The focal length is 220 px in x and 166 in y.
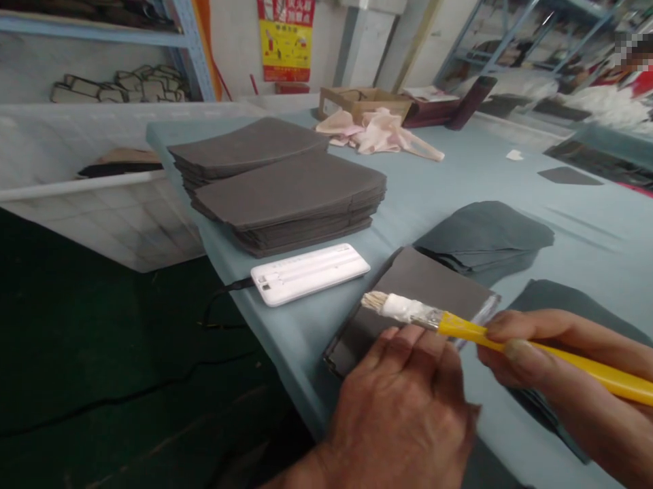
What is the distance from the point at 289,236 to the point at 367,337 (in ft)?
0.600

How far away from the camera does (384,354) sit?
6.93 inches

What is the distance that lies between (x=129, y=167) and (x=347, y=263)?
1172mm

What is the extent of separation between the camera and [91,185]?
60.5 centimetres

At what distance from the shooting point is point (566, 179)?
717mm

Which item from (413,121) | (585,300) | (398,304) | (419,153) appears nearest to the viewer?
(398,304)

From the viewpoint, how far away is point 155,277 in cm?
102.0

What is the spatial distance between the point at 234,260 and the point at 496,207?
1.529 feet

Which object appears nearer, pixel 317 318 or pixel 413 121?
pixel 317 318

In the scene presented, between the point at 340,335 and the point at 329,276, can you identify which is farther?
the point at 329,276

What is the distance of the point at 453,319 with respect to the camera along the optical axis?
0.149 meters

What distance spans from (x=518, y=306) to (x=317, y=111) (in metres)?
0.902

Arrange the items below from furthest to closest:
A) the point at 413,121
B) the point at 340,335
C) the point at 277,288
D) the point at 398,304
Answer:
the point at 413,121, the point at 277,288, the point at 340,335, the point at 398,304

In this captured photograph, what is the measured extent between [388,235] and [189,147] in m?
0.332

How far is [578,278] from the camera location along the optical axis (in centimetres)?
36.7

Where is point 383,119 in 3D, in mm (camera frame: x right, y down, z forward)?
(161, -475, 635)

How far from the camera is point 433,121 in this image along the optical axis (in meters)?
0.895

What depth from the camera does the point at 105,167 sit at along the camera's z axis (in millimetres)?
911

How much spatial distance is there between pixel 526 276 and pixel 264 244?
17.11 inches

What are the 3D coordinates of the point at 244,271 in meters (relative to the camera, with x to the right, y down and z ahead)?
(-0.111, 0.050, 0.286)

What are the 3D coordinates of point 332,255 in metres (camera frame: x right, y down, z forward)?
(0.007, 0.021, 0.292)

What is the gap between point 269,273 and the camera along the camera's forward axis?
0.259 meters
